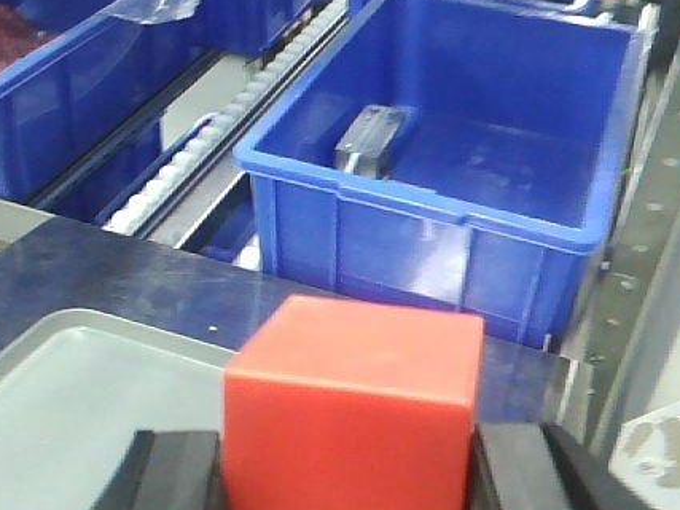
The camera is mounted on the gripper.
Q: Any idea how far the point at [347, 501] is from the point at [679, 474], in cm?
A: Around 100.9 cm, point to point.
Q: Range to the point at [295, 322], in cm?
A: Somewhere near 13.0 cm.
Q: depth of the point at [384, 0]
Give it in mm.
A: Close to 1021 mm.
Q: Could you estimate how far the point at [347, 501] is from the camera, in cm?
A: I'd estimate 10.9 cm.
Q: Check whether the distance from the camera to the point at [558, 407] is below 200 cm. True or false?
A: True.
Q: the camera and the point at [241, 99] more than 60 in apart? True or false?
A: False.
